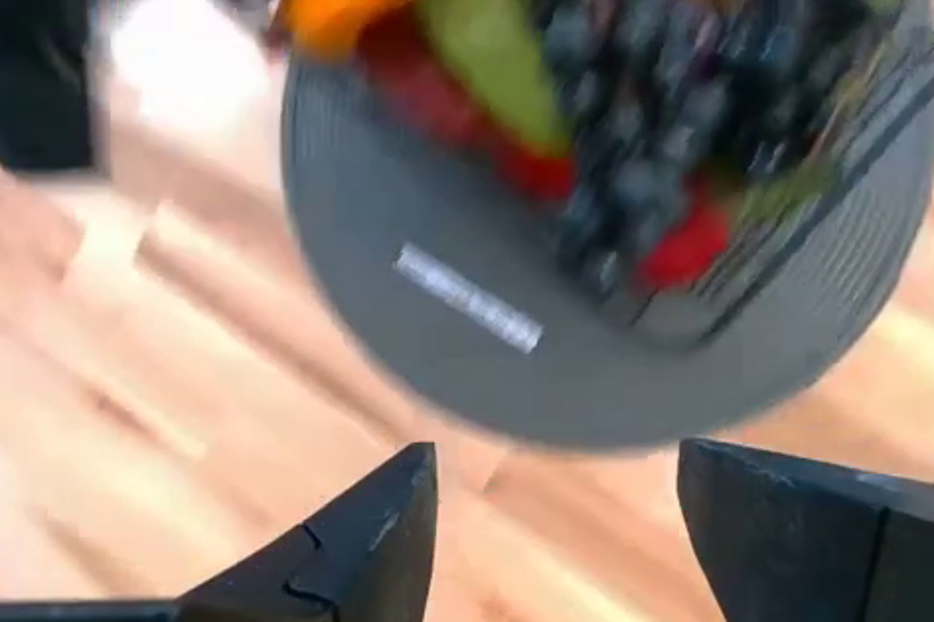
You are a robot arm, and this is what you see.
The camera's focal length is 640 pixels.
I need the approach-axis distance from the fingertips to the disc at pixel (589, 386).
9.9 inches.
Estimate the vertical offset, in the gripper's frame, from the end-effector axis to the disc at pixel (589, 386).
Down 3.6 inches.
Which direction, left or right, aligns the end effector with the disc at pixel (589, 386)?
Right.
